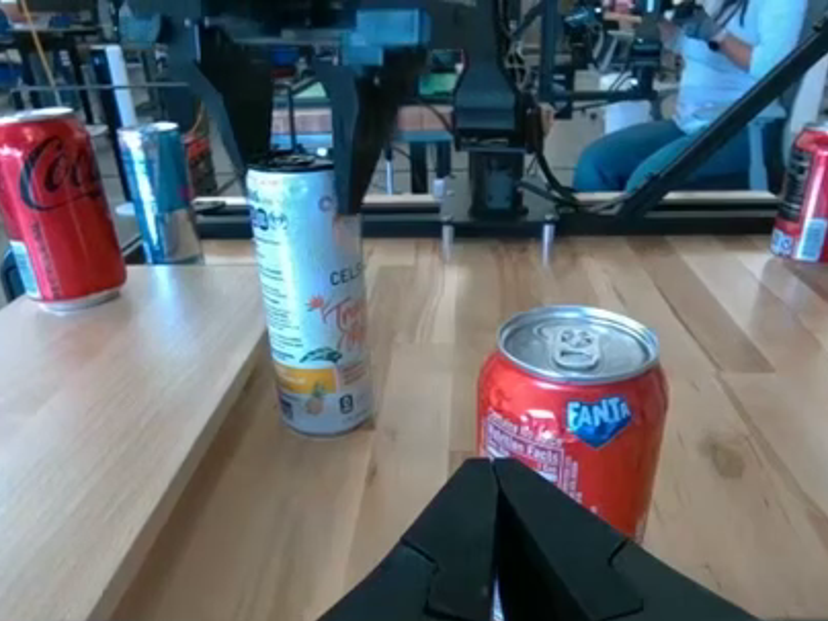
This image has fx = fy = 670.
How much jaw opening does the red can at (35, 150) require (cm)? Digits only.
6
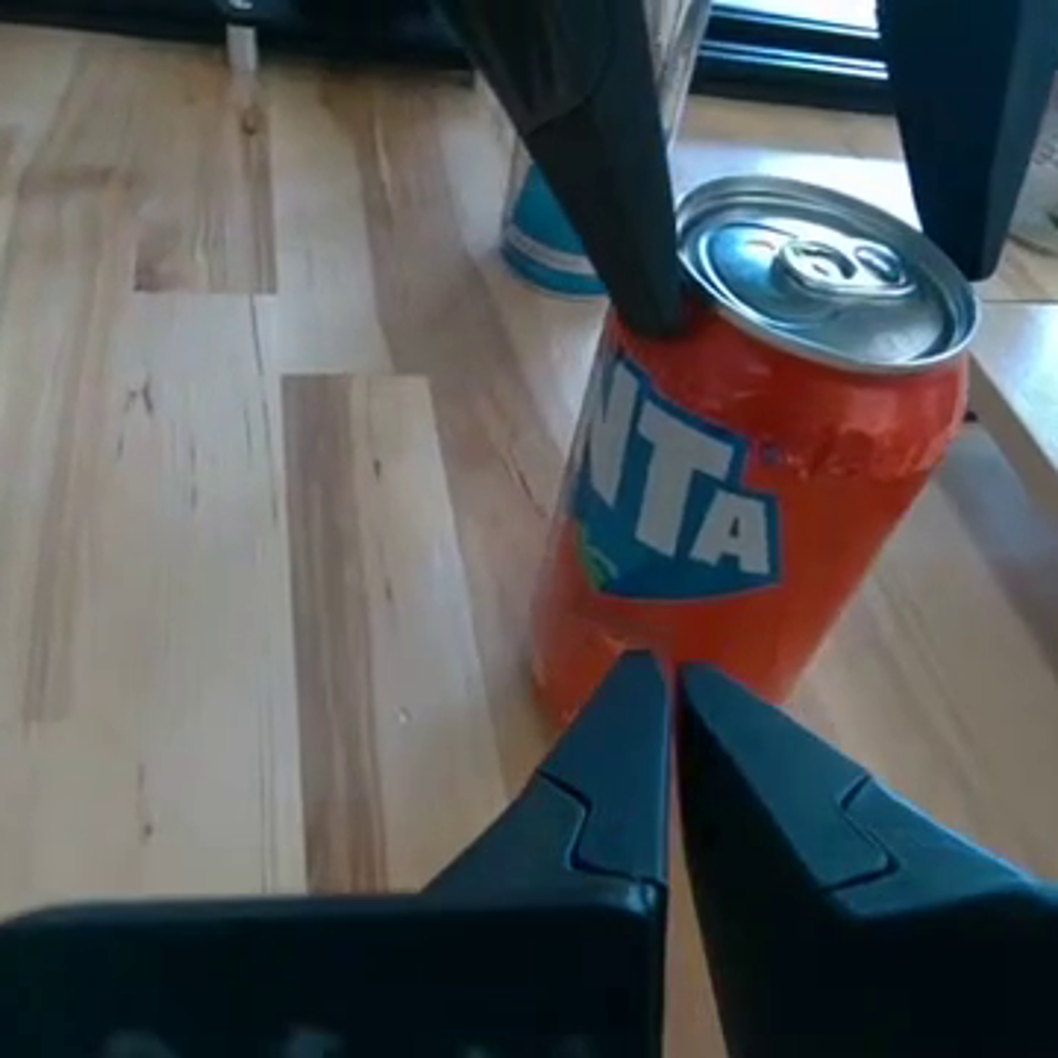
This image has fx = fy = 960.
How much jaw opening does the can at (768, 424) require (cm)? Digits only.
6
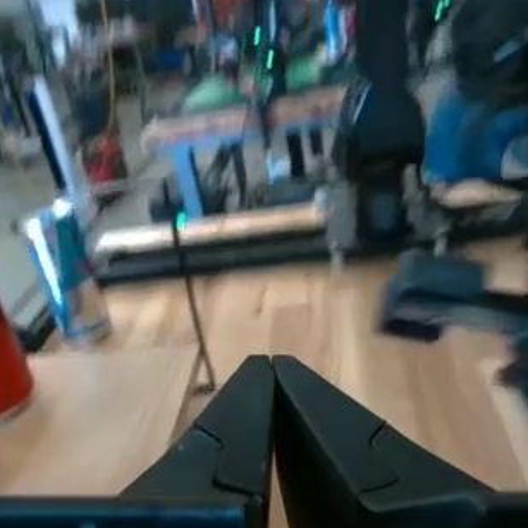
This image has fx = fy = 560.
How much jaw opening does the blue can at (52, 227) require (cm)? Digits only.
5
